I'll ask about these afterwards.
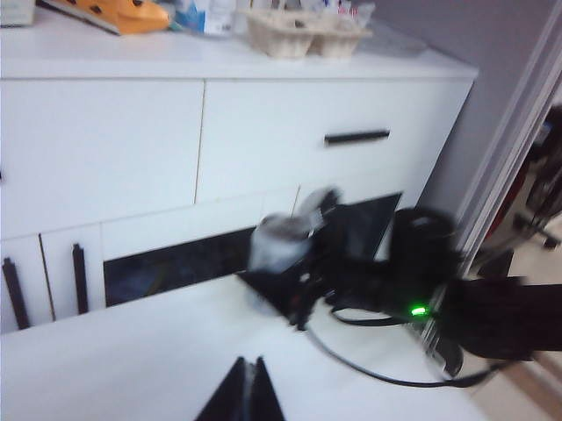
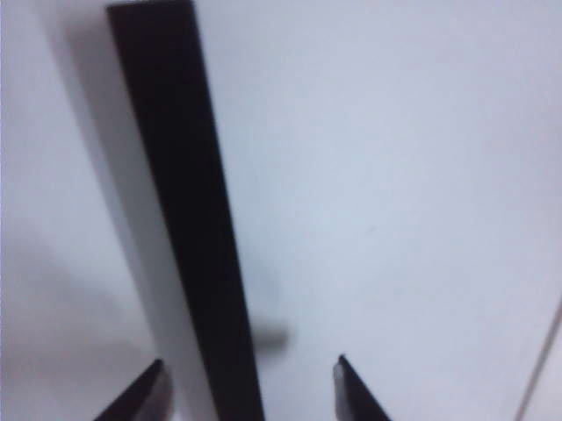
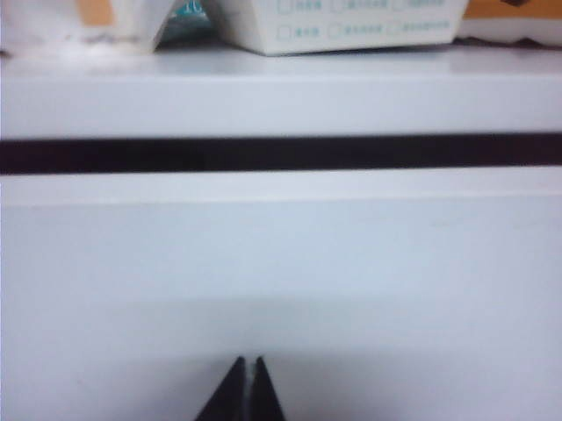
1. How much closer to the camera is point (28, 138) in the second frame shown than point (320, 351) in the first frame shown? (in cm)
49.4 centimeters
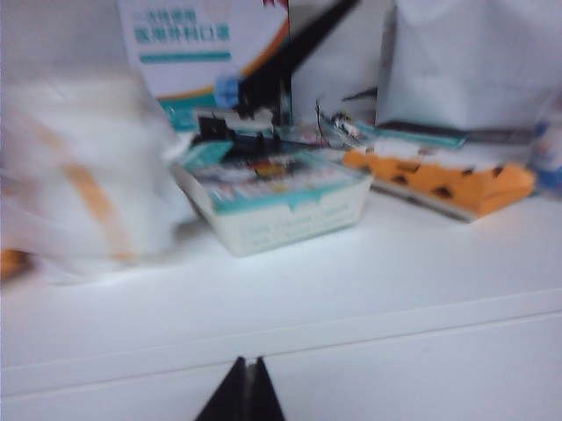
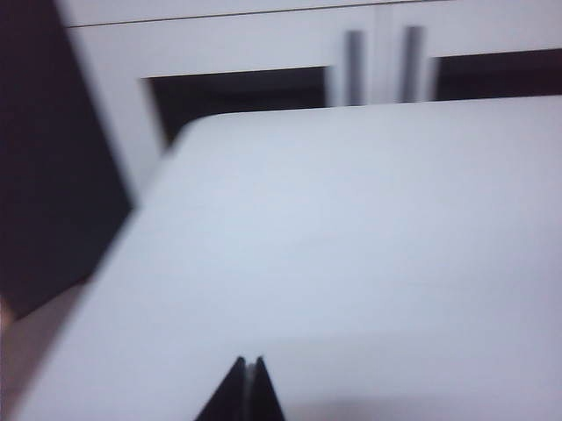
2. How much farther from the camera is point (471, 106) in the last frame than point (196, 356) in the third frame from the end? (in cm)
39.7 centimeters
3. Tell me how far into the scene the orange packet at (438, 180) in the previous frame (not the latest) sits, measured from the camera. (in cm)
32.4 centimeters
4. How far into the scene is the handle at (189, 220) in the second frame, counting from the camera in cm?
9.1 centimeters
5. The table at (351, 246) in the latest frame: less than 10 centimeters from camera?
nope
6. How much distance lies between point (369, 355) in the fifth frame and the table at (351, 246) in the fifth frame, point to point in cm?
9.3 centimeters
